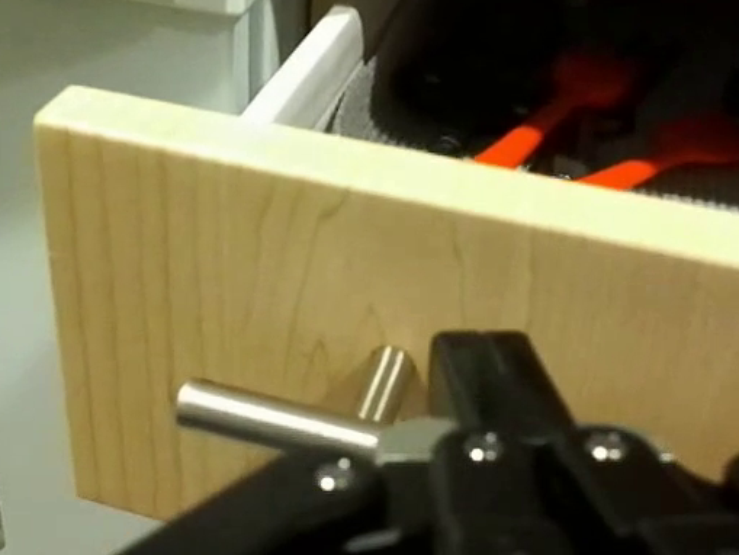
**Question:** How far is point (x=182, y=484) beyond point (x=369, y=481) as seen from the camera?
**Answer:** Point (x=182, y=484) sits 127 millimetres further back.

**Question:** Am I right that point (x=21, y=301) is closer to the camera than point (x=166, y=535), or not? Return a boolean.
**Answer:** false

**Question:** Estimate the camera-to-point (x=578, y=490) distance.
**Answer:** It's about 122 millimetres away.

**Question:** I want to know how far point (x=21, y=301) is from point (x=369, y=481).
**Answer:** 381 millimetres or so.

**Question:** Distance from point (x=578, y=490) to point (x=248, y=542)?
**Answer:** Close to 39 millimetres.

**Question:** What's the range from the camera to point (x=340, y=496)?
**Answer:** Its depth is about 116 millimetres.

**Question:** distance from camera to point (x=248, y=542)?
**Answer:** 106 millimetres or so.

